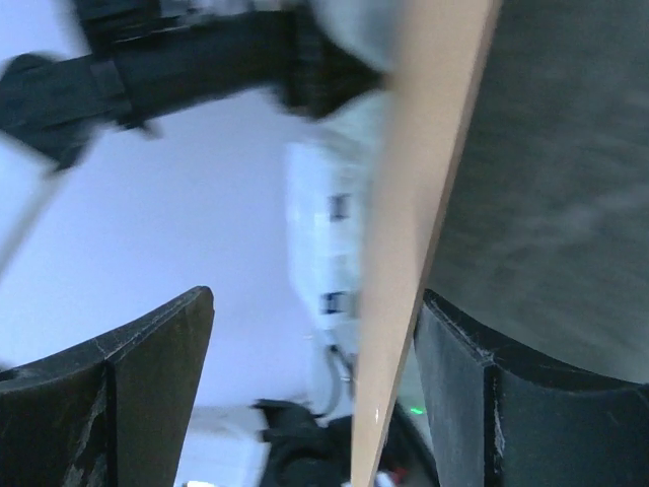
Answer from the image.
Q: Judging by depth only, is point (517,189) nearer to the viewer than point (297,307)? Write 1 for yes and 0 for no.
A: 1
Q: Camera-to-point (282,309) range?
A: Somewhere near 71.6 cm.
Q: How far is point (631,337) from where the picture was taken?
A: I'd estimate 20.3 cm.
Q: Pick the farther one: point (576,331) or point (103,64).
A: Looks like point (103,64).
Q: What is the distance between the camera and point (521,33)?
A: 24.4 cm or so.
